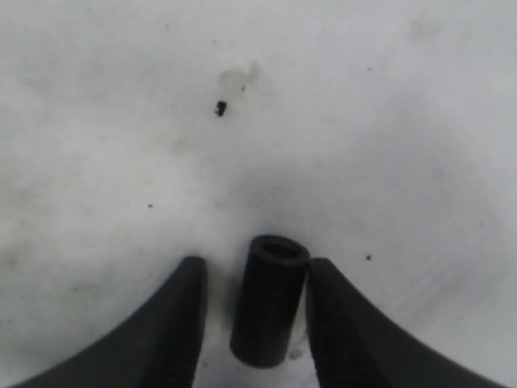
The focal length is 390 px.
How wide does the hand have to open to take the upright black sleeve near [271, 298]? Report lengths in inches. 0.7 inches
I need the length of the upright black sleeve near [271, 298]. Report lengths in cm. 3.9 centimeters
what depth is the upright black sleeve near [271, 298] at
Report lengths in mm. 113 millimeters
